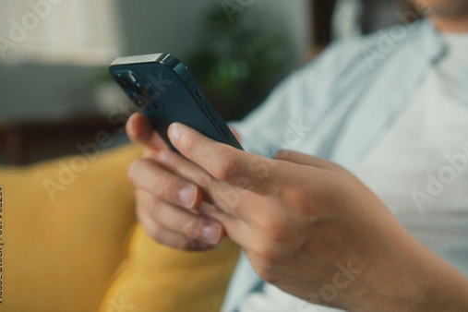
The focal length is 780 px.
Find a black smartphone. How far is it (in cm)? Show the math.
Pixel: (169, 96)
Opposite edges: (116, 59), (242, 148)
Span in pixels = √((242 − 116)² + (148 − 59)²) = 154 px
Physical span ≈ 9.8 cm
Distance = focal length × physical span ÷ span in pixels = 780 × 9.8 ÷ 154 = 49.6 cm
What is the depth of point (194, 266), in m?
0.72
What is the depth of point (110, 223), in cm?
75.2
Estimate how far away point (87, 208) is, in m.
0.76
